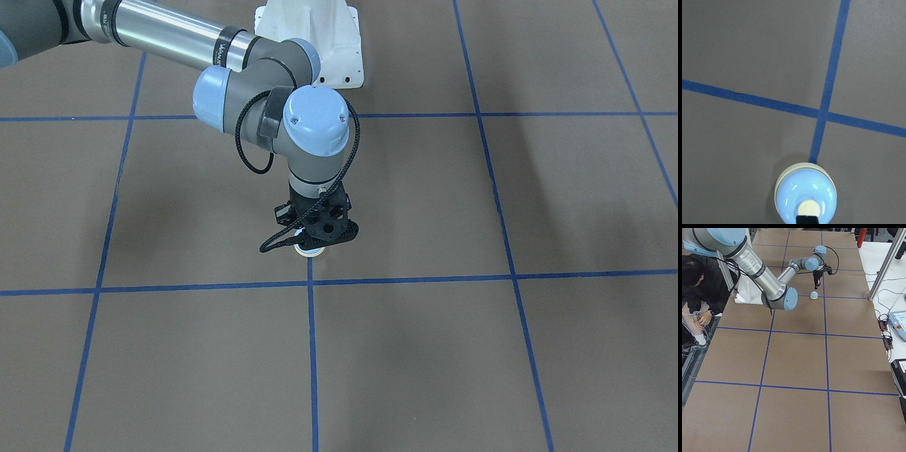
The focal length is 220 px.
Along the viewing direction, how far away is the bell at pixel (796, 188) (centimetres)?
20.1 cm.

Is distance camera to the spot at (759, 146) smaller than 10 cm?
No.

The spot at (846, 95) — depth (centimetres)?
23.3 cm.

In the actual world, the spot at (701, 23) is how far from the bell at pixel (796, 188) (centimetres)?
19.4 cm.

